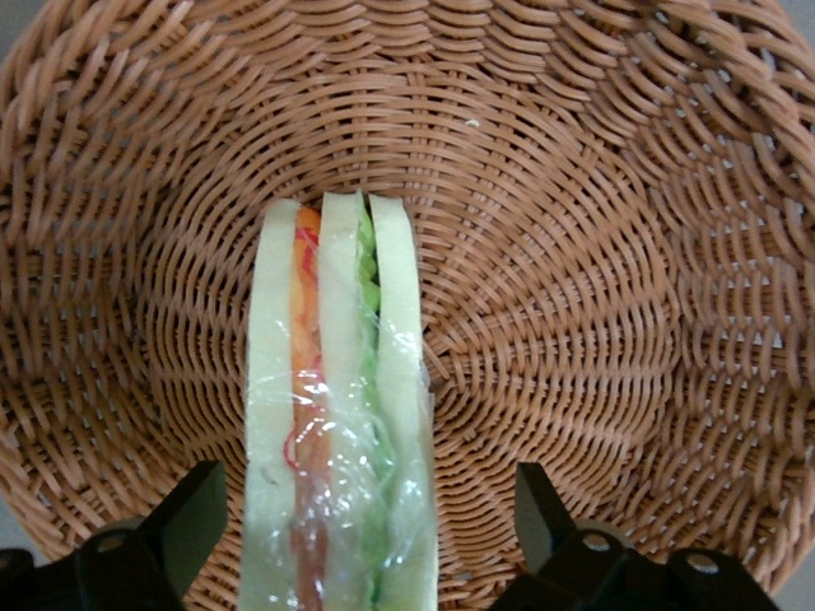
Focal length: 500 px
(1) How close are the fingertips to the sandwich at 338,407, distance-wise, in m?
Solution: I'd put it at 0.044 m.
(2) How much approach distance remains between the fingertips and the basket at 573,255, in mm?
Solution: The basket at 573,255: 25 mm.
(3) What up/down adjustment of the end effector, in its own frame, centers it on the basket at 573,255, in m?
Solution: You'd move 0.070 m up.
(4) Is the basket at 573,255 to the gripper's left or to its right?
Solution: Pretty sure it's right.
